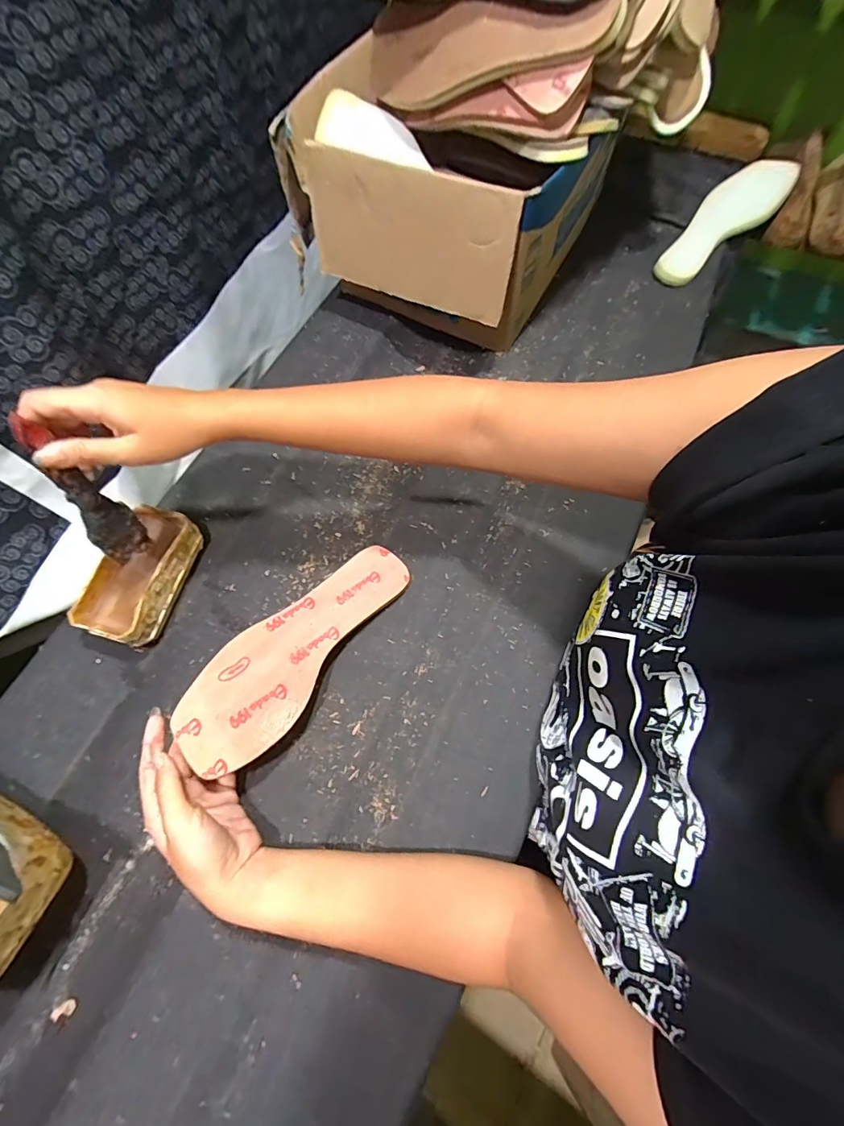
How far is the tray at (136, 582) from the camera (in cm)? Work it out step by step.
Opposite edges: (183, 514), (103, 638)
Actual span ≈ 14.2 cm
Span in pixels = √((183 − 103)² + (638 − 514)²) = 148 px
Focal length ≈ 460 px
Distance = focal length × actual span ÷ span in pixels = 460 × 14.2 ÷ 148 = 44.1 cm
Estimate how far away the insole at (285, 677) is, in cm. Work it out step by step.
Opposite edges: (392, 552), (185, 760)
Actual span ≈ 25.8 cm
Span in pixels = √((392 − 185)² + (760 − 552)²) = 293 px
Distance = focal length × actual span ÷ span in pixels = 460 × 25.8 ÷ 293 = 40.5 cm
